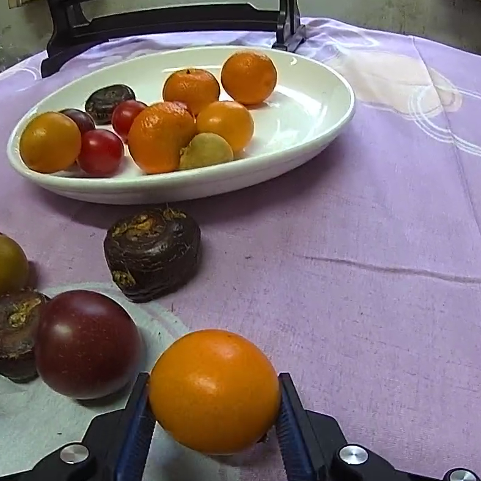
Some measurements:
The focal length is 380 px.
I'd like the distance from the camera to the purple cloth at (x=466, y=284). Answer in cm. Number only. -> 15.9
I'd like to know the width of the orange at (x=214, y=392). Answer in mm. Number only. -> 36
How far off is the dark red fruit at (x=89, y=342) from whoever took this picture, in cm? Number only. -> 11.9
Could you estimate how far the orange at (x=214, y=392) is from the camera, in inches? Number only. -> 3.7
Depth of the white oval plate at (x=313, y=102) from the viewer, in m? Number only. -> 0.266
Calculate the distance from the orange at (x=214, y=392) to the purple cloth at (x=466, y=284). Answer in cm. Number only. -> 14.4
